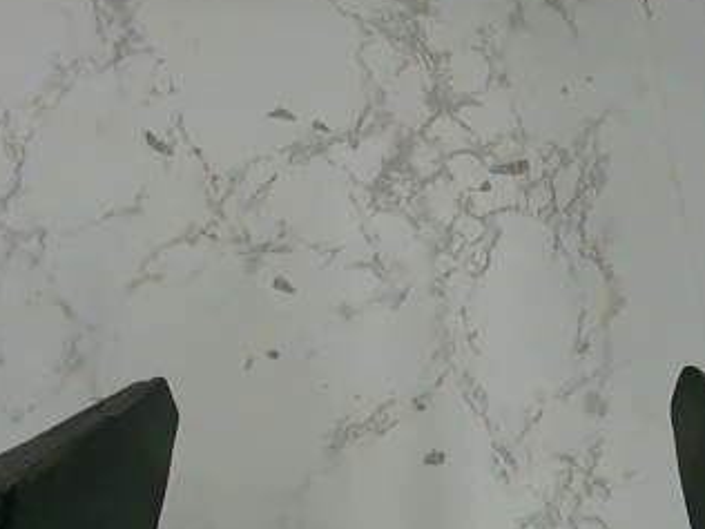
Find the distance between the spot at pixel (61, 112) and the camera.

The distance between the lens and the spot at pixel (61, 112) is 41 cm.

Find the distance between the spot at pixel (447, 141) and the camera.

The distance between the lens and the spot at pixel (447, 141) is 46 cm.

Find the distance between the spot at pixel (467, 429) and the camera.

The distance between the lens and the spot at pixel (467, 429) is 40 cm.

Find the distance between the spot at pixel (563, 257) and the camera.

The distance between the lens and the spot at pixel (563, 257) is 46 cm.

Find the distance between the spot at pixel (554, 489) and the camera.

The distance between the lens and the spot at pixel (554, 489) is 40 cm.

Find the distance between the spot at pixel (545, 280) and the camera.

The distance between the lens and the spot at pixel (545, 280) is 45 cm.

